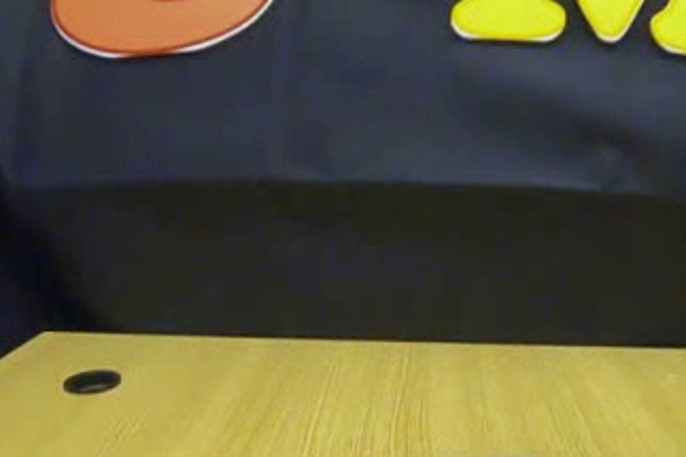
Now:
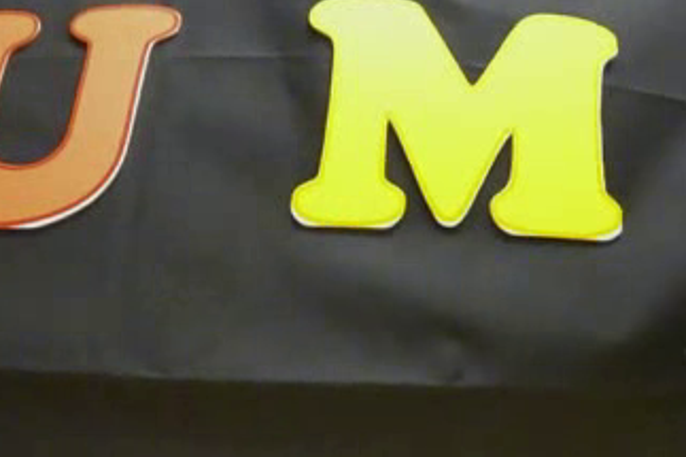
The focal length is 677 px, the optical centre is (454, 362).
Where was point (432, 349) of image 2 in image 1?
[592, 162]
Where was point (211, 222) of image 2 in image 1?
[372, 37]
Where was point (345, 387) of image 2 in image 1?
[507, 196]
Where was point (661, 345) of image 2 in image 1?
out of view
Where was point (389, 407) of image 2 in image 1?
[549, 216]
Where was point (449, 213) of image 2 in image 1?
[609, 30]
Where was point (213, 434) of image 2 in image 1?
[378, 239]
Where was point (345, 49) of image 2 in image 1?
out of view
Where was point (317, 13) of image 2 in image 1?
out of view
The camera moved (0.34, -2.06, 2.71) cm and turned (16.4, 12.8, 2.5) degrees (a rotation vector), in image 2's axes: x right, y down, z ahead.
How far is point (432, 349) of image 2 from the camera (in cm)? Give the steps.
In image 1: (592, 162)
Lens distortion: too large to triangulate
Estimated depth ≈ 64.0 cm
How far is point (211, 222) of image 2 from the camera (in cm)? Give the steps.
In image 1: (372, 37)
Lens distortion: too large to triangulate
Estimated depth ≈ 57.7 cm
